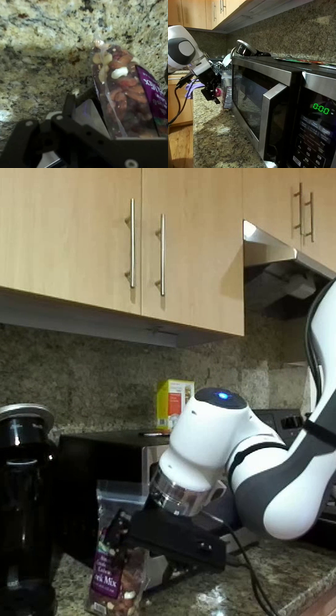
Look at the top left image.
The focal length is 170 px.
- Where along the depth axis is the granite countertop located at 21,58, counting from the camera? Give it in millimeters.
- Roughly 190 mm
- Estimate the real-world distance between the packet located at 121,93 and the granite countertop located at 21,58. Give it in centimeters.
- Roughly 11.4 cm
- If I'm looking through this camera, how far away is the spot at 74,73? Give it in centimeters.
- Roughly 23.1 cm
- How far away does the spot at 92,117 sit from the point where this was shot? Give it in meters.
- Roughly 0.215 m
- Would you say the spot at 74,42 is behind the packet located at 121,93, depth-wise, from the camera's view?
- Yes
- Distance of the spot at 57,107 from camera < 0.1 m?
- No
